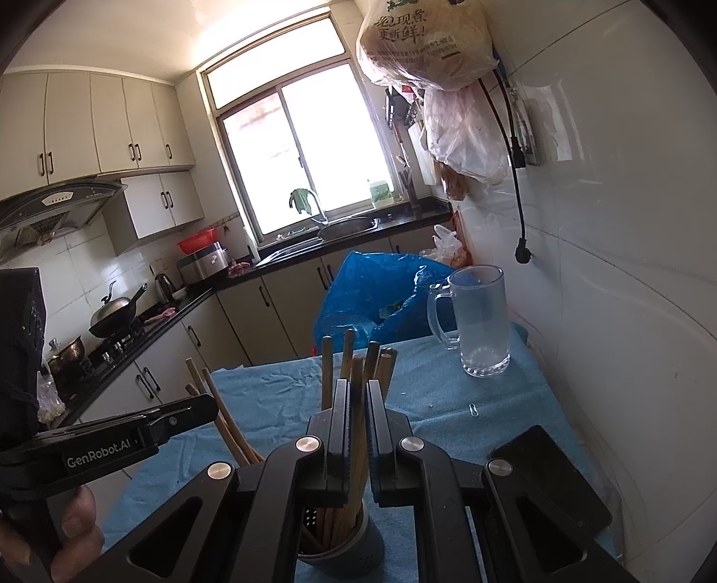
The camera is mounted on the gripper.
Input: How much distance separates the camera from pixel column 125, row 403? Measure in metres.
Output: 0.793 metres
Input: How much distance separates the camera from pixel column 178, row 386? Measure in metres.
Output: 1.133 metres
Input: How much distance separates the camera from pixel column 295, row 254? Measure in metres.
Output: 1.545 metres
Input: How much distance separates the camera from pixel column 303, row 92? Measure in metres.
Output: 1.707 metres
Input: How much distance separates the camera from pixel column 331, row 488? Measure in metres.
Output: 0.061 metres
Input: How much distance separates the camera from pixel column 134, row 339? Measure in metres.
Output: 1.044 metres
